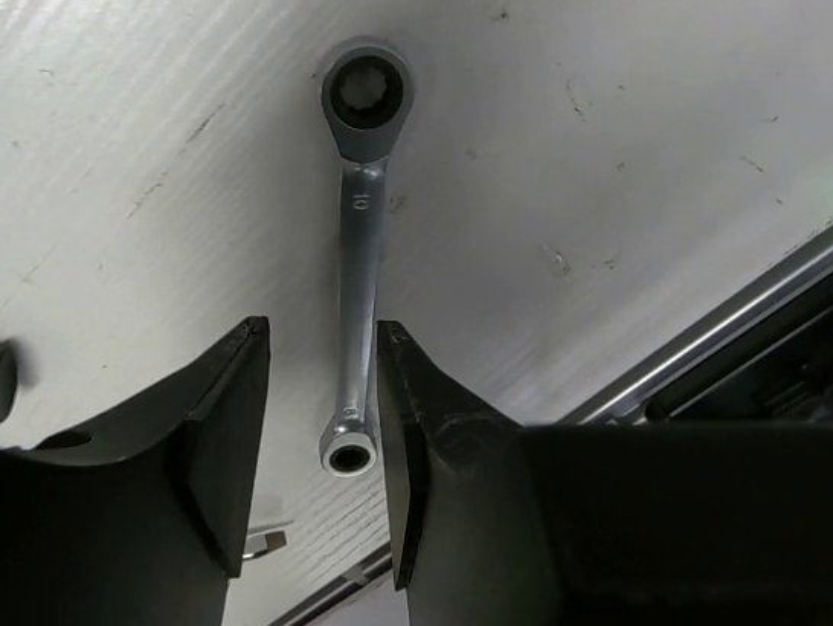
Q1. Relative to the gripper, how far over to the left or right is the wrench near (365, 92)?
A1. That's 10 millimetres to the right.

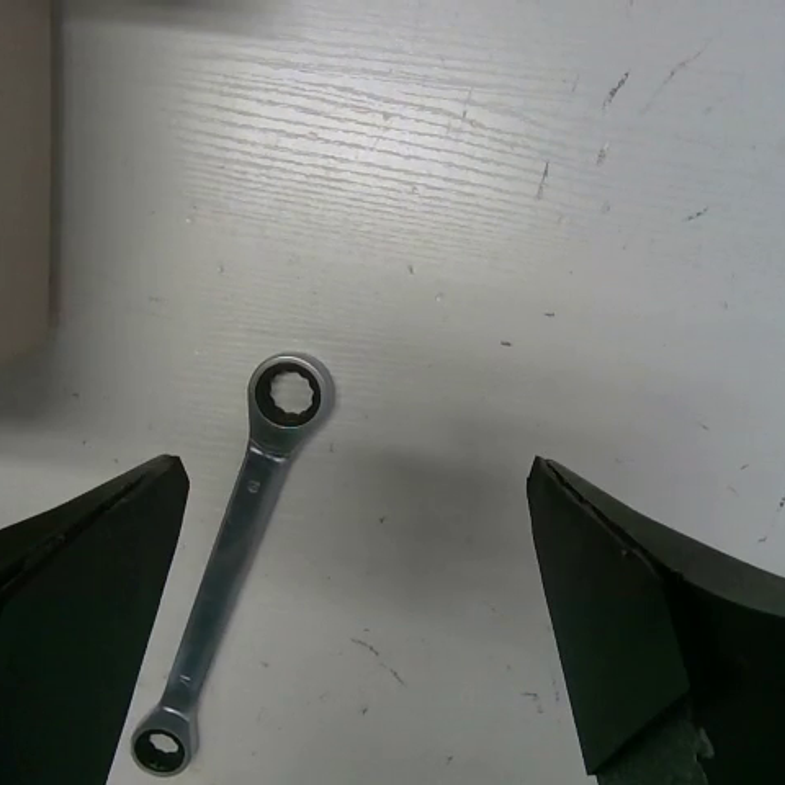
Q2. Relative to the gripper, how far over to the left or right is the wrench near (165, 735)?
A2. That's 107 millimetres to the left.

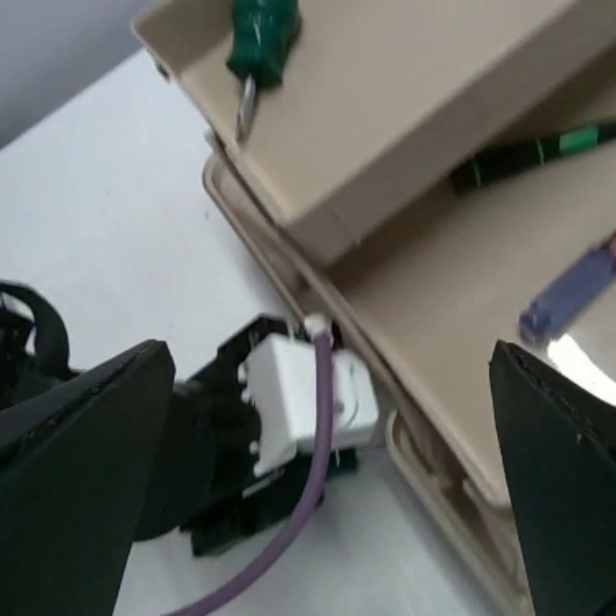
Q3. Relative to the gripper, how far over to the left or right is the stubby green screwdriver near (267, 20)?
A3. That's 41 millimetres to the left.

